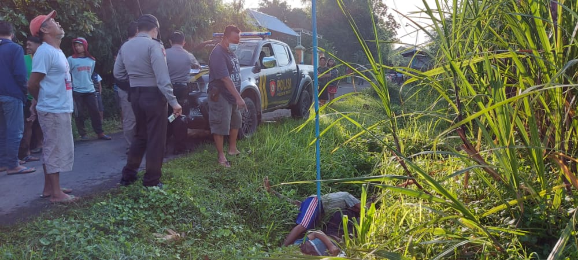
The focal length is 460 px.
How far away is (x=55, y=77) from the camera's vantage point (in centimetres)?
449

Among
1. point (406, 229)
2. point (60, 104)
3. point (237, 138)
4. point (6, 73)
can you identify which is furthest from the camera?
point (237, 138)

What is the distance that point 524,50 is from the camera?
2.12 meters

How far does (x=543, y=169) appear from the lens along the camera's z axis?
2.07m

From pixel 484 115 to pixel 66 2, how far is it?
8583mm

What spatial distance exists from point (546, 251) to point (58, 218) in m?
3.62

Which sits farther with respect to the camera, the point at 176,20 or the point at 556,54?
the point at 176,20

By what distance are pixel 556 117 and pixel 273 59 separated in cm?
574

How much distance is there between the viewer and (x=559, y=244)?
1687 mm

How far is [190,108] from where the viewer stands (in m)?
7.17

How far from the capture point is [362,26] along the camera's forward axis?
46188 mm

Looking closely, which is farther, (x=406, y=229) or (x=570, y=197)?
(x=406, y=229)

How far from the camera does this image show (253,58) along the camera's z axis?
320 inches

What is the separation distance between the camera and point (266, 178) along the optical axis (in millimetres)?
4840

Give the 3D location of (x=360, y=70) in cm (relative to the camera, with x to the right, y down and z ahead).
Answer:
(42, -35, 270)

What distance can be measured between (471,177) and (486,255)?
1016mm

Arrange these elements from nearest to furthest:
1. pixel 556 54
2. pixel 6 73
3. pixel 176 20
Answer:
pixel 556 54 → pixel 6 73 → pixel 176 20

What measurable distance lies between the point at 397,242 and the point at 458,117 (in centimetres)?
85

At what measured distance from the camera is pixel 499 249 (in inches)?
85.4

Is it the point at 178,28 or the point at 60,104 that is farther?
the point at 178,28

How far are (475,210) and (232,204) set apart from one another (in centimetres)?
242

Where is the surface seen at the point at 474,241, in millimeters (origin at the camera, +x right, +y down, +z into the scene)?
(865, 518, 2156)

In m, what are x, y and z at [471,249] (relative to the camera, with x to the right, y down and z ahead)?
(0.93, 0.61, 2.37)
